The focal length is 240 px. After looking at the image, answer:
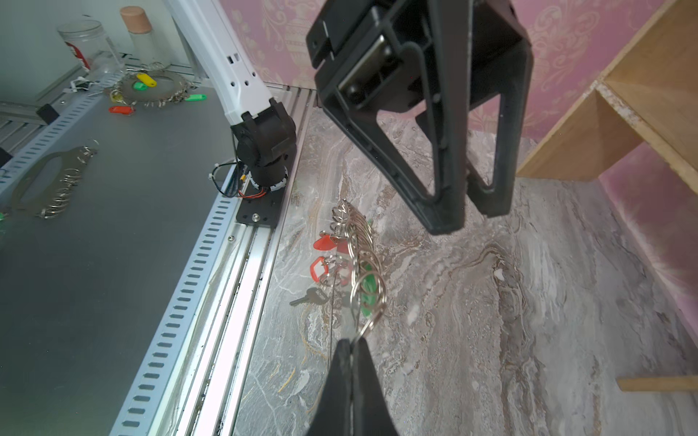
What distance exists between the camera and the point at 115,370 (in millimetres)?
303

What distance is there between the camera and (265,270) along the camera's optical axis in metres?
0.39

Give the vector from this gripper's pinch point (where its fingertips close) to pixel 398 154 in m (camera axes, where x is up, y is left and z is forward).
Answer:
(0.075, -0.023, 0.019)

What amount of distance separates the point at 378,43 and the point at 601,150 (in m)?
0.67

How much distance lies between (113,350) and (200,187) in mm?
255

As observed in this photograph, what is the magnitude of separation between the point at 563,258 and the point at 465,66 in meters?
0.54

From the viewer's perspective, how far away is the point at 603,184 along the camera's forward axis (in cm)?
58.7

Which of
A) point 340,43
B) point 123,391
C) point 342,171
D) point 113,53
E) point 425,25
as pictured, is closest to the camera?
point 425,25

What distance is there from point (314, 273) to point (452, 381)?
9.42 inches

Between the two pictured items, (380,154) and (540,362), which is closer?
(380,154)

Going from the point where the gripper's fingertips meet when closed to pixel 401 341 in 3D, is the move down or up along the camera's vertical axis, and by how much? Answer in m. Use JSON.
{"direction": "down", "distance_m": 0.125}

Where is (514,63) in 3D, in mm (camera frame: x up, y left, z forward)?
(70, -82, 123)

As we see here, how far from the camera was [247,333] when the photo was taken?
341 mm

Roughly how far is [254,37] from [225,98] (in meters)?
0.37

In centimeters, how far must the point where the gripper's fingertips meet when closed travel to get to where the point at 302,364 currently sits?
27.9

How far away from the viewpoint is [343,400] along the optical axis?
6.5 centimetres

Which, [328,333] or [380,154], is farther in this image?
[328,333]

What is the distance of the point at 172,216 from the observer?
42.0 cm

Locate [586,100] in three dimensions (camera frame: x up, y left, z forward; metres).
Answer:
(0.180, -0.405, 0.420)

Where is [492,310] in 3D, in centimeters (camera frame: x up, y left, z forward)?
(-14.9, -22.9, 39.5)

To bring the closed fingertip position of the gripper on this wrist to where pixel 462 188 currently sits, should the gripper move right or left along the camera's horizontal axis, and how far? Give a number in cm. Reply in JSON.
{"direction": "right", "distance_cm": 4.4}

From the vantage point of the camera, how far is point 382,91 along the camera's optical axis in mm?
105

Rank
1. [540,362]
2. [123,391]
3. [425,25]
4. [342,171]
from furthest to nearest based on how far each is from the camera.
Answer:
[342,171], [540,362], [123,391], [425,25]

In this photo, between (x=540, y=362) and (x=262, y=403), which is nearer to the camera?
(x=262, y=403)

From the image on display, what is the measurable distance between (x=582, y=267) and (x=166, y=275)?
717 millimetres

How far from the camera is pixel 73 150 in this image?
1.534 ft

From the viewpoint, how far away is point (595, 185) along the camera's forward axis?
0.58 m
